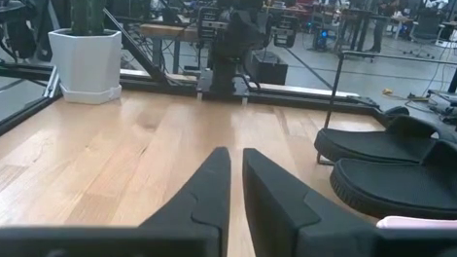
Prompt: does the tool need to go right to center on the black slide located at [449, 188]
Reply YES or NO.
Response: YES.

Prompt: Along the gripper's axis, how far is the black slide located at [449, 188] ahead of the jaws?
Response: 18.8 centimeters.

